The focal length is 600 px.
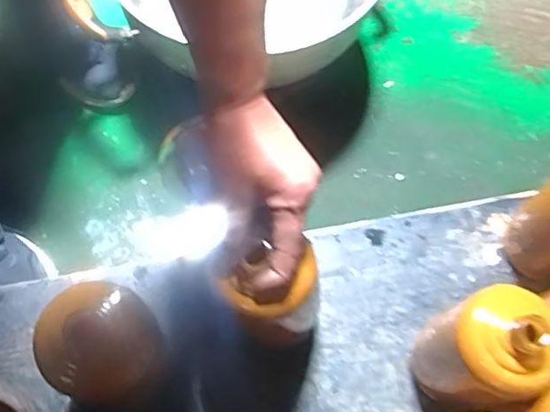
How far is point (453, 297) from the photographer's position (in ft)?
1.990

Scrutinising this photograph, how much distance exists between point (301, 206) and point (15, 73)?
2.051 feet

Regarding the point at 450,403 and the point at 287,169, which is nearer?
the point at 287,169

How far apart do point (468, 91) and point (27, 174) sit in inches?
25.36

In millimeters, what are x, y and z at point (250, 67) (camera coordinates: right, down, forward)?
(-15, -87, 373)

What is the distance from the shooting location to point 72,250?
75.1 cm

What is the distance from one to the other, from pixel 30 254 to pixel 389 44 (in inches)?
22.09

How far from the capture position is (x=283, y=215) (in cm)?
39.7

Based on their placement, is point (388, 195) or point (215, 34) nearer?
point (215, 34)

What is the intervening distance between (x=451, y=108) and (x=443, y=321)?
0.359 meters

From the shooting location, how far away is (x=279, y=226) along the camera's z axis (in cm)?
40.1

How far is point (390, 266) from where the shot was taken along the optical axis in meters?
0.619

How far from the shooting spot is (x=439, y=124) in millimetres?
814

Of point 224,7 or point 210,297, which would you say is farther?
point 210,297

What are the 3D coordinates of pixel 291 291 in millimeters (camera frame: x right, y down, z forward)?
(12, 61, 433)

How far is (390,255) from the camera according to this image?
62.4cm

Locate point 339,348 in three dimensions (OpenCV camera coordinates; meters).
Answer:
(0.063, 0.138, 0.589)

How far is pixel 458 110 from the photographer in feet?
2.693

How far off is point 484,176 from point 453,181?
4.3 cm

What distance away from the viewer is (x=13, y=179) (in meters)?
0.866

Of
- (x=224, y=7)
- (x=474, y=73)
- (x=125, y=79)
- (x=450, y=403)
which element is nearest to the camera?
(x=224, y=7)

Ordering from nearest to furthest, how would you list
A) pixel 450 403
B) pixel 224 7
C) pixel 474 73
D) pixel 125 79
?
pixel 224 7, pixel 450 403, pixel 125 79, pixel 474 73

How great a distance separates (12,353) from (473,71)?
2.229 ft
